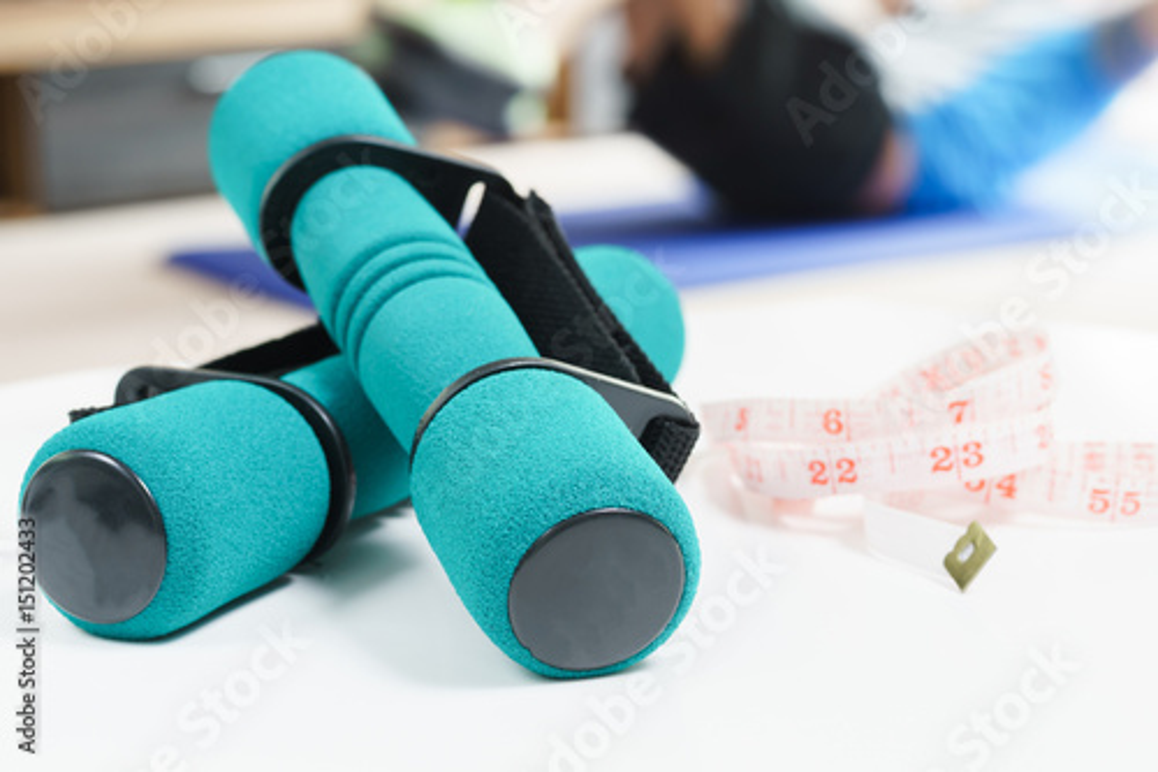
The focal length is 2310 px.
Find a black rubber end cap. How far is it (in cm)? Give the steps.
Location: (596, 590)
Opposite edges: (519, 638), (675, 539)
Apparent span = sqrt((675 - 519)^2 + (638 - 539)^2) = 185 px
Physical span ≈ 3.9 cm
Distance = focal length * physical span / apparent span = 2310 * 3.9 / 185 = 48.7 cm
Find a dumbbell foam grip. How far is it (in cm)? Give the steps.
Location: (262, 453)
Opposite edges: (45, 573), (670, 286)
Apparent span = sqrt((670 - 45)^2 + (573 - 286)^2) = 688 px
Physical span ≈ 15.8 cm
Distance = focal length * physical span / apparent span = 2310 * 15.8 / 688 = 53.0 cm
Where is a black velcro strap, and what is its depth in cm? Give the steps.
Location: (568, 309)
Opposite edges: (482, 200), (686, 462)
Apparent span = sqrt((686 - 482)^2 + (462 - 200)^2) = 332 px
Physical span ≈ 8.3 cm
Distance = focal length * physical span / apparent span = 2310 * 8.3 / 332 = 57.8 cm
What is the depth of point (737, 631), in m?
0.53
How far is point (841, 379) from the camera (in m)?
0.72
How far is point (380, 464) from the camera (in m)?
0.58
